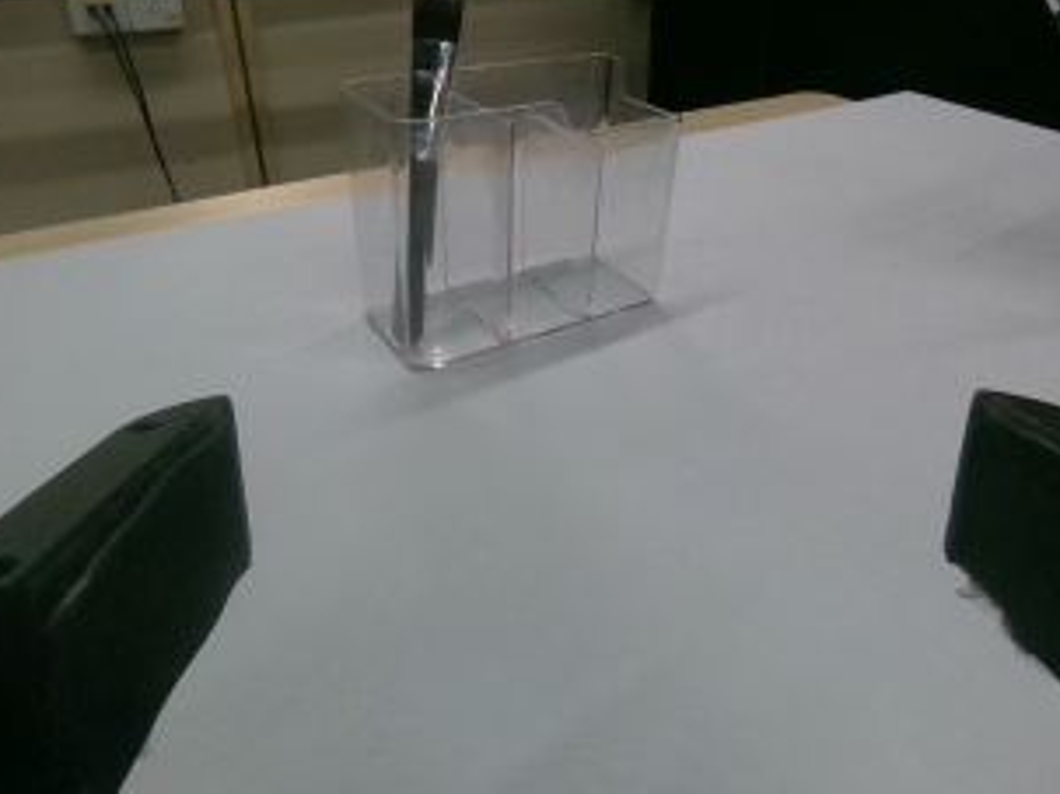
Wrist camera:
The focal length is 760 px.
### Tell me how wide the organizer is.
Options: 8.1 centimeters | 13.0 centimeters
13.0 centimeters

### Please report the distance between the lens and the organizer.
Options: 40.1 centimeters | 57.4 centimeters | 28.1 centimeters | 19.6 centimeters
28.1 centimeters

